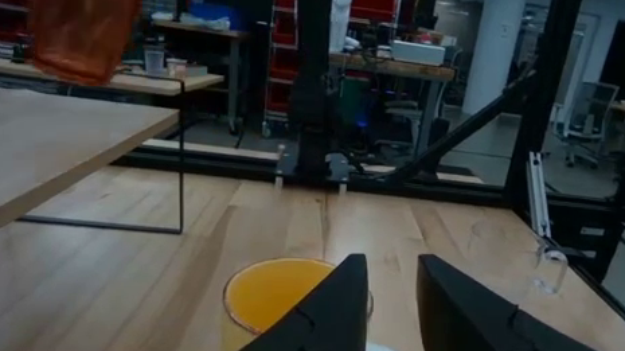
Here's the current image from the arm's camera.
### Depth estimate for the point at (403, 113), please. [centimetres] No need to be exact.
288

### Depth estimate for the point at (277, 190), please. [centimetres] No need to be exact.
73

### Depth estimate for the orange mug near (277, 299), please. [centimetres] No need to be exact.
29

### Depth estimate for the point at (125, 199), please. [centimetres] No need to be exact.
64

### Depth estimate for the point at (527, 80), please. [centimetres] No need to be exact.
72

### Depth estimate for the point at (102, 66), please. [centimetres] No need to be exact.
41

